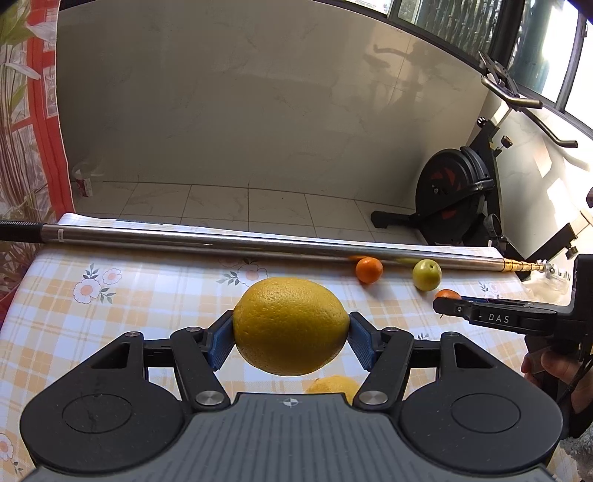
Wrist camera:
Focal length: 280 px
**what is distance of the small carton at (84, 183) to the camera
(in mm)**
1040 millimeters

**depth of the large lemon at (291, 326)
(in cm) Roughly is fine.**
12 centimeters

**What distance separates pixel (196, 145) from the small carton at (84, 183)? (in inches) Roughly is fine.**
24 inches

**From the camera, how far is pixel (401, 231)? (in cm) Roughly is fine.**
141 centimeters

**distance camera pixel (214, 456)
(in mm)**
41 millimeters

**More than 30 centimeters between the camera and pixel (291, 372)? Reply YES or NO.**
NO

